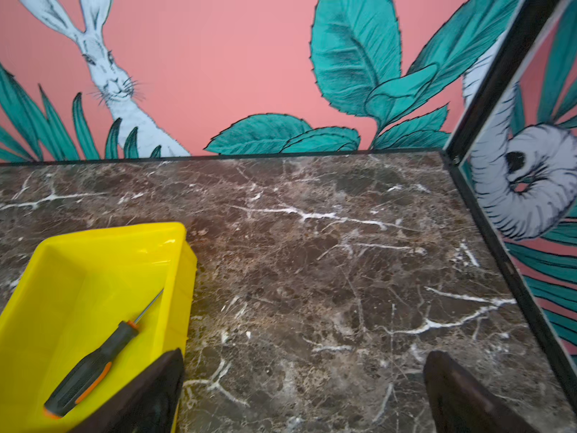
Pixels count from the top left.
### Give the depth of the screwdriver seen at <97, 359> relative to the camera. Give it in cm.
26.9 centimeters

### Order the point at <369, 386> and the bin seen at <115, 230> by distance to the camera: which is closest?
the point at <369, 386>

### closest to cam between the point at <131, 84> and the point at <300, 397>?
the point at <300, 397>

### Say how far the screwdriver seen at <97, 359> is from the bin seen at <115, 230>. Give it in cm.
13.8 centimeters

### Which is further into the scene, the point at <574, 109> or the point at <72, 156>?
the point at <72, 156>

